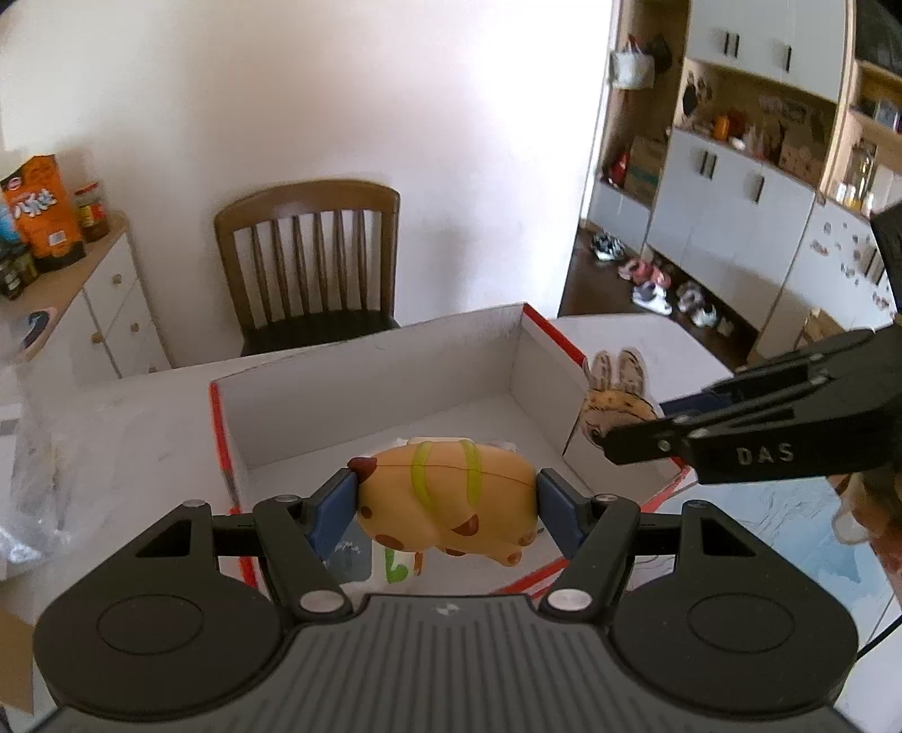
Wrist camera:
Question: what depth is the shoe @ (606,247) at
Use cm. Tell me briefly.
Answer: 251.1 cm from the camera.

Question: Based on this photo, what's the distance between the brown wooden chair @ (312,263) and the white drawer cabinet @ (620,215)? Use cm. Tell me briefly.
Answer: The distance is about 229.7 cm.

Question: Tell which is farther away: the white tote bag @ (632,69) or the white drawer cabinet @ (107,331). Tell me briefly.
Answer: The white tote bag sits farther back.

